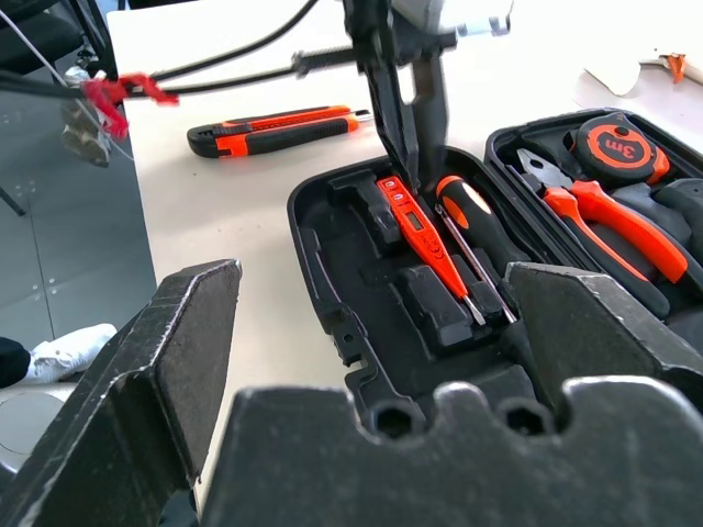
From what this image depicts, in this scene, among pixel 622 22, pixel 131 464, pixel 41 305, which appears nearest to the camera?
pixel 131 464

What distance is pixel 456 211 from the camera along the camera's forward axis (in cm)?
27.6

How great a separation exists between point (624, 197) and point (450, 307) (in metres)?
0.150

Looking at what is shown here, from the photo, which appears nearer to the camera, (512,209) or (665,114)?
(512,209)

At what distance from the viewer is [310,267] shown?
0.243m

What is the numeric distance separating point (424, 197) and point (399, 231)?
0.036 m

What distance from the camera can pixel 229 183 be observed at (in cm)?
31.5

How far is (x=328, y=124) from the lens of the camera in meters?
0.342

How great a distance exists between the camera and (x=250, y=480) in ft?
0.151

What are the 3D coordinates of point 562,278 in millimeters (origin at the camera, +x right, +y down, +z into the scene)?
(40, 3, 79)

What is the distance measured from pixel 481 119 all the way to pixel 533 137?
57mm

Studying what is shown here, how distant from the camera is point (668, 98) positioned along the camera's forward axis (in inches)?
14.98

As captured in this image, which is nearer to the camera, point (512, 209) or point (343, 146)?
point (512, 209)

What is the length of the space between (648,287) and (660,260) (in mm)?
31

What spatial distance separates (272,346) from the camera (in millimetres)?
231

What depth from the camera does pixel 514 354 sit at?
21.8cm

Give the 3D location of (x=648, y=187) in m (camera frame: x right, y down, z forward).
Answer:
(0.204, -0.050, 0.290)

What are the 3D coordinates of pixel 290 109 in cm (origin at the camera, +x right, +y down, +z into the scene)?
(-4.7, -13.1, 37.4)

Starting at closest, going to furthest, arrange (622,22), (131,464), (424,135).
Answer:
(131,464), (424,135), (622,22)

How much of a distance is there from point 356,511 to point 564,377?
2.05 inches

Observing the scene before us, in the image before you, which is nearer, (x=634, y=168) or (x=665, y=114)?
(x=634, y=168)

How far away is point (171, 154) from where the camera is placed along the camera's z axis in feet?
1.119

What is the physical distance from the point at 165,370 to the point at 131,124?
0.369 meters
